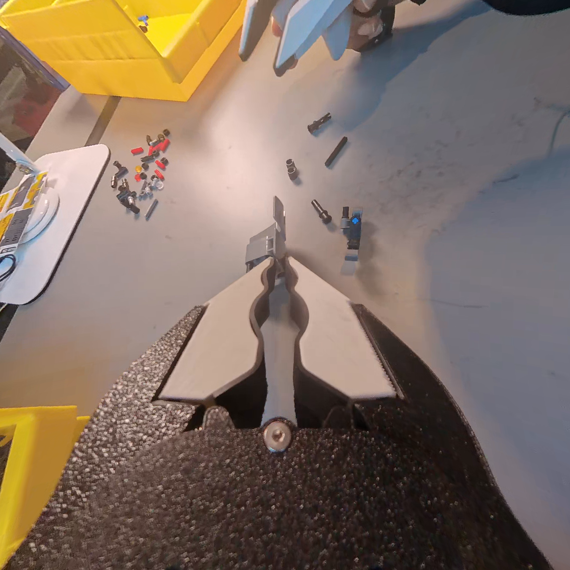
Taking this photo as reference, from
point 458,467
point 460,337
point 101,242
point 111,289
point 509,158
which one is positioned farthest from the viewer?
point 101,242

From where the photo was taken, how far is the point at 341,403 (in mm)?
65

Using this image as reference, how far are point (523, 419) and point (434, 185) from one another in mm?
151

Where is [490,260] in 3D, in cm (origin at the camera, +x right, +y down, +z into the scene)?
(12.8, -1.5, 14.9)

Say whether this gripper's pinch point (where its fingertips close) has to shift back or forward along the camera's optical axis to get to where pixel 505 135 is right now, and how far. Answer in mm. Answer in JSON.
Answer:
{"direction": "forward", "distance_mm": 20}

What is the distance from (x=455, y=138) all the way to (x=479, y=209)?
0.066 m

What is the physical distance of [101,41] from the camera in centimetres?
26.9

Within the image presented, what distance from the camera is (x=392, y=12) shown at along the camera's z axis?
226 mm

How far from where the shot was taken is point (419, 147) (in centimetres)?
19.0

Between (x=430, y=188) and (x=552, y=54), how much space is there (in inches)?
5.66

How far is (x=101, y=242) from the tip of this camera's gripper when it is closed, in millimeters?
231

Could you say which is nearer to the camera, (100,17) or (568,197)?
(568,197)

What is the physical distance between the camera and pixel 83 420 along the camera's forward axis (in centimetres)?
18.1

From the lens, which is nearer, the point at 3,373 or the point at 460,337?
the point at 460,337

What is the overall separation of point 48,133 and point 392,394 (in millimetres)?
604

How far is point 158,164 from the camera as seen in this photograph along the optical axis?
0.276m

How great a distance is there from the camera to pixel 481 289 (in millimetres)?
145

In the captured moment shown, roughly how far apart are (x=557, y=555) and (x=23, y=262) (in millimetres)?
484

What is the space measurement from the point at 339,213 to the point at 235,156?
0.135m

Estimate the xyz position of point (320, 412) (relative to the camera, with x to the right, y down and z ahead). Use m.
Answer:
(0.011, 0.040, 0.074)

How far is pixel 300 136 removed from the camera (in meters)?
0.232

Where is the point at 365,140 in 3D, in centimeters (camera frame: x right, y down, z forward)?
(7.0, -12.6, 20.8)

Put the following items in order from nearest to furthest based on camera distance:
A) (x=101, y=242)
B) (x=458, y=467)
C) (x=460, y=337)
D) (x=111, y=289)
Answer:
(x=458, y=467)
(x=460, y=337)
(x=111, y=289)
(x=101, y=242)

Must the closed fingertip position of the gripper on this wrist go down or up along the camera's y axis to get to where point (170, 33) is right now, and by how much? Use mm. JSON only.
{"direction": "up", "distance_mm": 390}

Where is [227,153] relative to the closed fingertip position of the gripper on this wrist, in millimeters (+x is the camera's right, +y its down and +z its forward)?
(-61, -125, 101)

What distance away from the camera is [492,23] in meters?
0.210

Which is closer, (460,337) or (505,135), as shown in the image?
(460,337)
